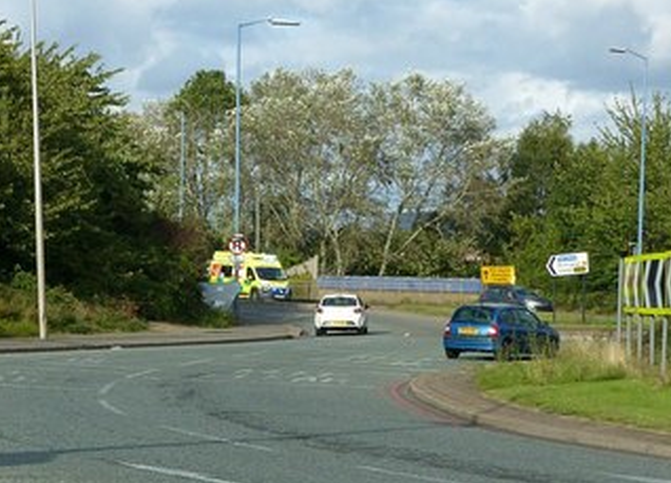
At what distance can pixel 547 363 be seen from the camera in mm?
29194

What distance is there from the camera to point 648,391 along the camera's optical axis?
2670 centimetres

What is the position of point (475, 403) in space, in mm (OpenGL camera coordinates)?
(2107, -2449, -25465)

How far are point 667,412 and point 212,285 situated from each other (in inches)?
1767

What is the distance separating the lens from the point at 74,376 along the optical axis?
103ft

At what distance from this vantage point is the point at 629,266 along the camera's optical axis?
32.2 m

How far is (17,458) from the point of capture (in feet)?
54.4

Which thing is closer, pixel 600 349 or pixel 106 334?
pixel 600 349

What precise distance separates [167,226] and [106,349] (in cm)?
1949

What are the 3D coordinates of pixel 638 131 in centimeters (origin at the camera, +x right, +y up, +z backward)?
(1411, 513, -7953)

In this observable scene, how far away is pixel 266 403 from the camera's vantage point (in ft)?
85.0

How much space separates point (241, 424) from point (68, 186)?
34566 mm

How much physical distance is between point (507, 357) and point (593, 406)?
12380 millimetres

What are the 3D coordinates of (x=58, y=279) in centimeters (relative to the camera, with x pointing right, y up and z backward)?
(-948, -130, -5681)

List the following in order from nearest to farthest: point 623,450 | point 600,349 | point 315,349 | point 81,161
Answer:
point 623,450
point 600,349
point 315,349
point 81,161

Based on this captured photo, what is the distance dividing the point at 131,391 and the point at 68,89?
3260 cm

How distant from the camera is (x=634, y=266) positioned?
31650 mm

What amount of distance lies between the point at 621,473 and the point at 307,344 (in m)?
33.0

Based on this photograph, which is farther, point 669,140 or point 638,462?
point 669,140

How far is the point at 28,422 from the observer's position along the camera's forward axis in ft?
67.8

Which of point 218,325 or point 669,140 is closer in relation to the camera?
point 218,325

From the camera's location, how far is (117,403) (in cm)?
2457

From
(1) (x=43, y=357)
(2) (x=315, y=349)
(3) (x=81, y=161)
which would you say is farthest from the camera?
(3) (x=81, y=161)
